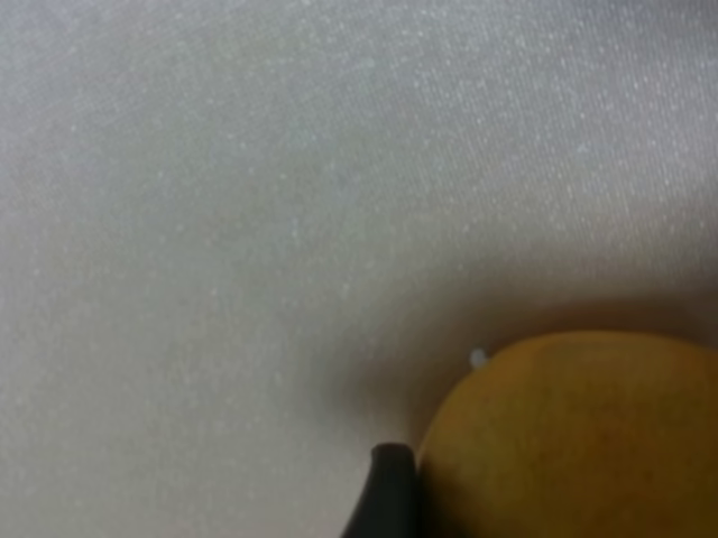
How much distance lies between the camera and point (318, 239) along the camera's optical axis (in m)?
0.12

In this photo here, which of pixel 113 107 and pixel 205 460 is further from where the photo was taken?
pixel 205 460

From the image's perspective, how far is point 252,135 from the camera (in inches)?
4.60

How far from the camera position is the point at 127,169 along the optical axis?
0.390 feet

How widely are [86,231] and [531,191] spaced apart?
0.262 ft

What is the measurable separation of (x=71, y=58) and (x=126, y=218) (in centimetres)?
2.8

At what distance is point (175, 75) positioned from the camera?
113 millimetres

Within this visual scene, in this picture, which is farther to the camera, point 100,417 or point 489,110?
point 100,417

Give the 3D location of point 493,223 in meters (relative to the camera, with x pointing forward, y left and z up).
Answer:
(0.123, -0.023, 0.009)

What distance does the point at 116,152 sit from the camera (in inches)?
4.64

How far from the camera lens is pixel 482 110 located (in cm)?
11.5

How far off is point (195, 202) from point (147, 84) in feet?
0.07

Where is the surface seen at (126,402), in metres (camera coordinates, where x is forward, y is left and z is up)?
(0.139, 0.048, -0.026)

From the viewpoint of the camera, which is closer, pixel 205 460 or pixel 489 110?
pixel 489 110

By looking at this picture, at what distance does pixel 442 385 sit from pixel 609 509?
0.05m

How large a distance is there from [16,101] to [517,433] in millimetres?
97

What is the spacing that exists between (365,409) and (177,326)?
4.1cm

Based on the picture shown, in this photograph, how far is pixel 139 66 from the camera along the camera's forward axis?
11.2 centimetres

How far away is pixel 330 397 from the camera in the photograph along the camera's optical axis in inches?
5.49

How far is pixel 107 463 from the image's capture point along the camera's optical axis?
14.6cm

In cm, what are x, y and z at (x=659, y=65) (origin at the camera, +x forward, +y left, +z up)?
(11.3, -4.8, 3.4)
